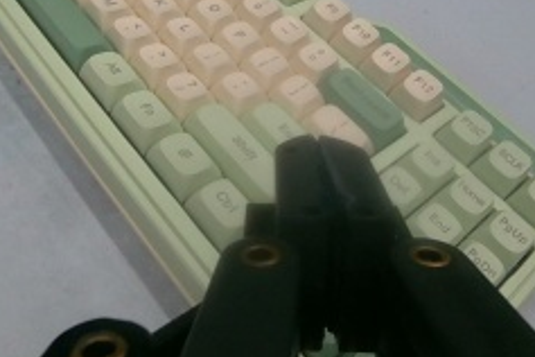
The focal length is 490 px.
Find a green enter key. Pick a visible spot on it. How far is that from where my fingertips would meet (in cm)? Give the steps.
Where the fingertips would meet: at (315, 193), depth ≈ 11.2 cm
Green enter key: at (362, 102), depth ≈ 19.7 cm
Forward = object depth − fingertip depth = 19.7 − 11.2 = 8.5 cm
Right of the fingertips ≈ 2.5 cm
Down from the fingertips ≈ -3.1 cm
Distance = √(forward² + right² + down²) = √(8.5² + 2.5² + (-3.1)²) = 9.4 cm
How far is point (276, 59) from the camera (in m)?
0.204
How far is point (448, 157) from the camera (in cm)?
18.9
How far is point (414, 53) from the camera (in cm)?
23.4
